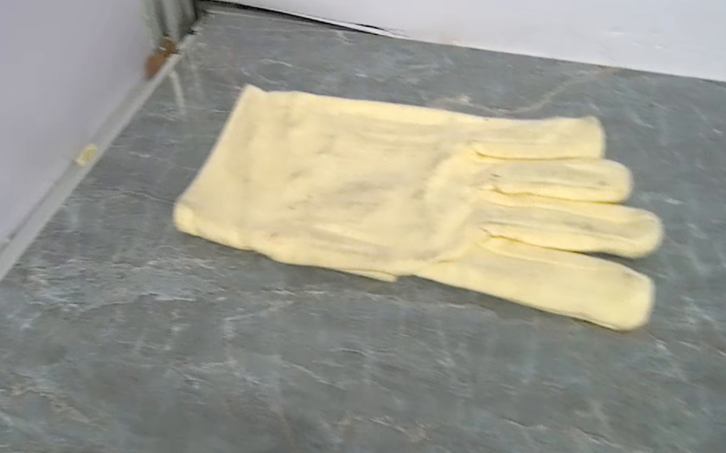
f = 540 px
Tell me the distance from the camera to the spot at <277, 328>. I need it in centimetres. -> 25.9
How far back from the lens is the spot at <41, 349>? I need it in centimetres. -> 24.2
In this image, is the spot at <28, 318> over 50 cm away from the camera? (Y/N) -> N
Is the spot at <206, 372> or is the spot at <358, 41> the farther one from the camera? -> spot at <358, 41>
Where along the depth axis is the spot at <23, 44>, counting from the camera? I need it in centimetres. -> 34.6
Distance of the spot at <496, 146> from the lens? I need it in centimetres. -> 34.0
